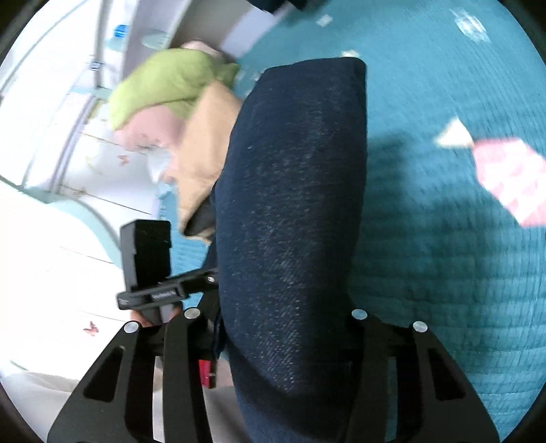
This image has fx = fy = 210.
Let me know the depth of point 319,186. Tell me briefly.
Point 319,186 sits about 8.2 cm away.
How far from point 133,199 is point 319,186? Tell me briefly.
Around 135.3 cm, point to point.
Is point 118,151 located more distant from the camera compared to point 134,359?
Yes
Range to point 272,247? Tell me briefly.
I'd say 8.3 cm.
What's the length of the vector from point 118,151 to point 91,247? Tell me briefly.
Somewhere around 61.8 cm.
